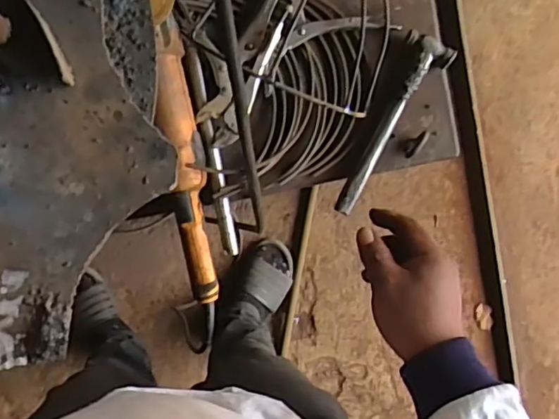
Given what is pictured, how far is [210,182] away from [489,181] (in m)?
0.70

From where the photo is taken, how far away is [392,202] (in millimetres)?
1148

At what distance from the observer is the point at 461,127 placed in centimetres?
112.4

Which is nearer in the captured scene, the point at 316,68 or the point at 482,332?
the point at 316,68

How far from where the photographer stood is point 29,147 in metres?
0.34

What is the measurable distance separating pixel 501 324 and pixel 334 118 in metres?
0.72

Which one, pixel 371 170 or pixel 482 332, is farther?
pixel 482 332

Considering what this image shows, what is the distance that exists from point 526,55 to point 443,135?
0.61m

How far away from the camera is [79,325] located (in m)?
1.06

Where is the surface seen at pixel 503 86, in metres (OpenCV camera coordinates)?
(0.458, -0.252, 1.148)

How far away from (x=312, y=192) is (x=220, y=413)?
0.82m

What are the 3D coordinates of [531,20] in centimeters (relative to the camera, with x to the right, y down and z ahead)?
(50.7, -38.1, 113.3)

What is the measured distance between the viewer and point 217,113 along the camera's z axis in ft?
2.05

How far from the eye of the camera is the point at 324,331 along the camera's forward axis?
1.15m

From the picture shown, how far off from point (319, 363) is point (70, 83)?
925mm

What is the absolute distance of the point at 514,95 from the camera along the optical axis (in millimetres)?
1151

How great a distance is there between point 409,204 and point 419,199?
2.5 centimetres

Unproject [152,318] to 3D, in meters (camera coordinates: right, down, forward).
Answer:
(-0.252, 0.217, 1.114)

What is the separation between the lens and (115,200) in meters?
0.34

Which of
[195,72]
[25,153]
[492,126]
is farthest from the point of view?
[492,126]

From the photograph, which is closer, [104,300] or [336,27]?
[336,27]

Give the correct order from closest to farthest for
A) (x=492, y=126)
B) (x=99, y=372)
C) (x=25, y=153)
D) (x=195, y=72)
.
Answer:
(x=25, y=153) < (x=195, y=72) < (x=99, y=372) < (x=492, y=126)

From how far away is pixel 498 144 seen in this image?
115.2 cm
